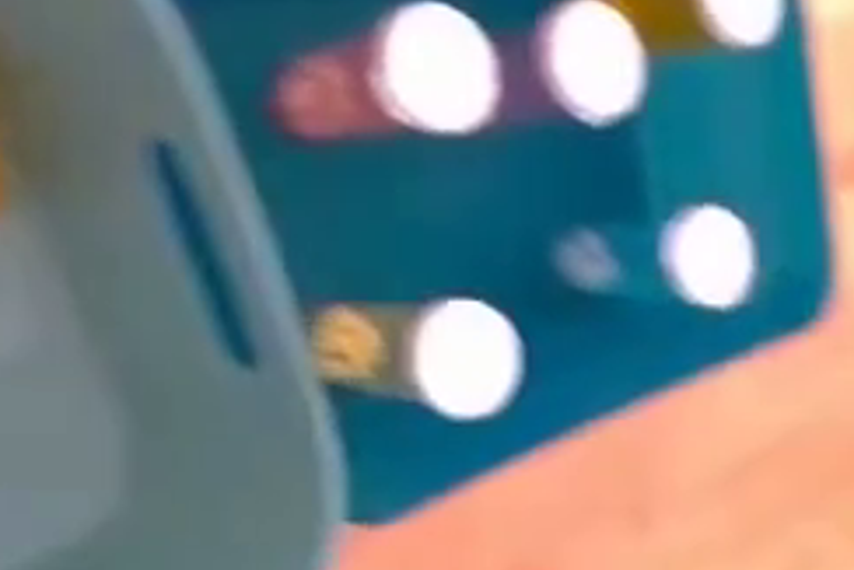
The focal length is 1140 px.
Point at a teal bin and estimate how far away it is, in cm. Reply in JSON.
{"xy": [418, 218], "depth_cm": 31.6}
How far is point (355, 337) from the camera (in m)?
0.29
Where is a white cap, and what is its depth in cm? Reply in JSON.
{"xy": [432, 78], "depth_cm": 24.1}
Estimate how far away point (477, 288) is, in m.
0.33
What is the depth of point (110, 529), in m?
0.26
